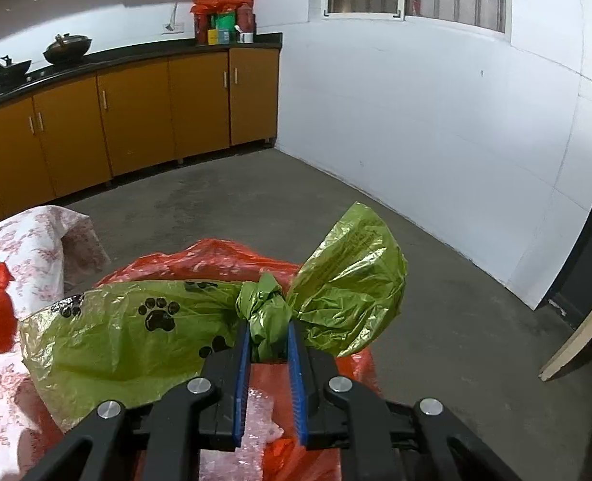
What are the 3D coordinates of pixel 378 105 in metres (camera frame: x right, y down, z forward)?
(0.414, -0.665, 1.317)

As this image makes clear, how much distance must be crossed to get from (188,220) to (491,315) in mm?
1328

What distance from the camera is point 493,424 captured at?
1.875ft

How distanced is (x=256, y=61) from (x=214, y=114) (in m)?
0.452

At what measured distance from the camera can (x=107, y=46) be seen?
139.0cm

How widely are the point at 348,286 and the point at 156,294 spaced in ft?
0.269

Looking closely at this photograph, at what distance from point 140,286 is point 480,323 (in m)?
1.093

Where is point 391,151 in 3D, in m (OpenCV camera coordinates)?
(0.471, -0.436, 1.363)

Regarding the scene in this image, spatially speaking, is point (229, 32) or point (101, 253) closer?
point (101, 253)

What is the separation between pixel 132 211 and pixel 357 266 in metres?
1.451

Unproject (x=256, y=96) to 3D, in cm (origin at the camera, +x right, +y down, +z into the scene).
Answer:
(-24.3, -95.8, 178.7)

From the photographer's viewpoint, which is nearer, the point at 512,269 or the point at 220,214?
the point at 512,269

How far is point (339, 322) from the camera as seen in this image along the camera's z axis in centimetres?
12.4

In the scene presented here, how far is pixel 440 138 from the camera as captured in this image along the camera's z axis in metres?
1.120

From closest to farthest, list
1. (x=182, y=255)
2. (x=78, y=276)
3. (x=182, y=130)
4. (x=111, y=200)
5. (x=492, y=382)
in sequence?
(x=182, y=255)
(x=78, y=276)
(x=492, y=382)
(x=111, y=200)
(x=182, y=130)

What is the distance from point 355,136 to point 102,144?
139.5 centimetres

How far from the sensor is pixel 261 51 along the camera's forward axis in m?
1.622

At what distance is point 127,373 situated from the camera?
87 mm

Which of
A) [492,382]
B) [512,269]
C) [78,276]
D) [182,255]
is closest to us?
[182,255]

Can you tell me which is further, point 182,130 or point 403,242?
point 182,130

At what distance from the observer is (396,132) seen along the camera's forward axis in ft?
4.249

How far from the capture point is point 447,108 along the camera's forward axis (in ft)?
3.404

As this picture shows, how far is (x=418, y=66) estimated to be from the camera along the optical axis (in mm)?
1060
